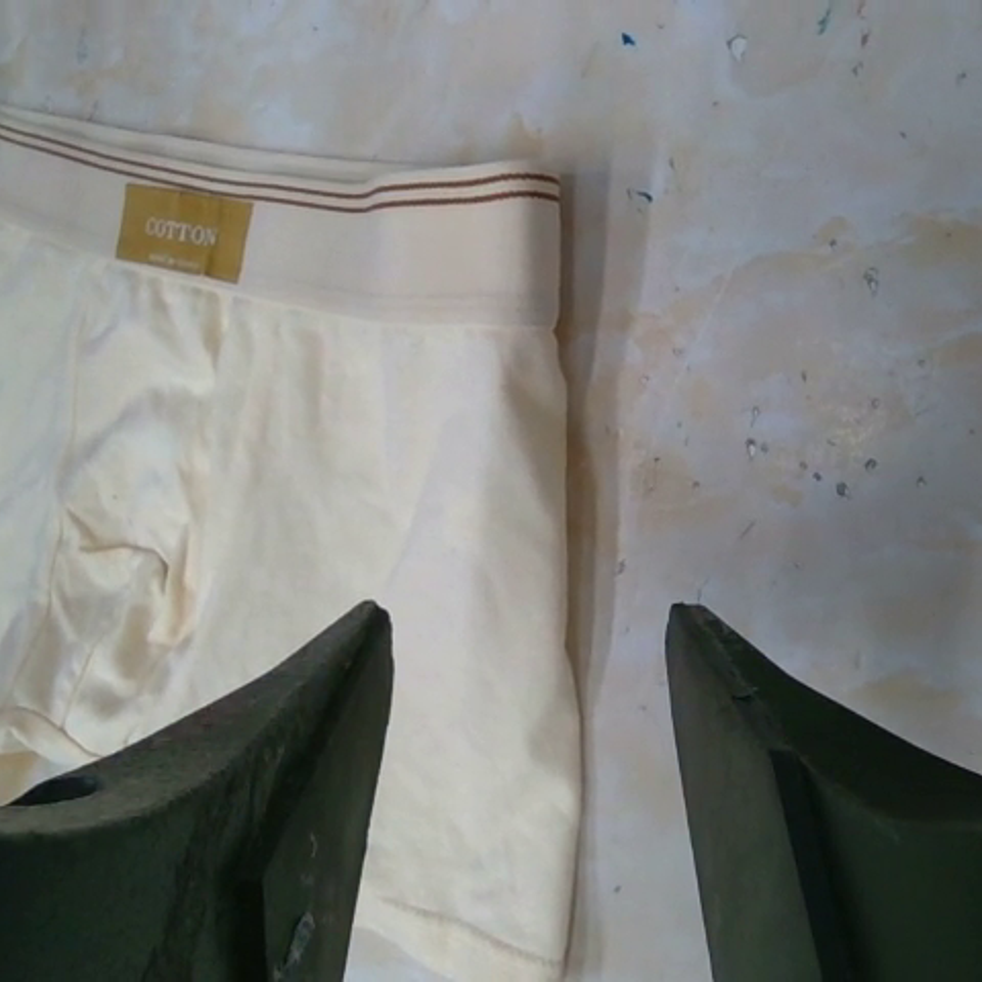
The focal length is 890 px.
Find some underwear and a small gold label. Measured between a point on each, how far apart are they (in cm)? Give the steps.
Underwear: at (203, 424), depth ~ 26.9 cm
Small gold label: at (185, 226), depth ~ 26.7 cm
Offset in the image plane ~ 6.0 cm
Depth offset = 26.9 - 26.7 = 0.2 cm
Straight-line distance = sqrt(offset in the image plane**2 + depth offset**2) = sqrt(6.0**2 + 0.2**2) = 6.0 cm
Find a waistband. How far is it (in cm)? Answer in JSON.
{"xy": [395, 244], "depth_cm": 22.9}
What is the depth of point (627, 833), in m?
0.216
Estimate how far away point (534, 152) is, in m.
0.209
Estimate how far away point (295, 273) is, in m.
0.247
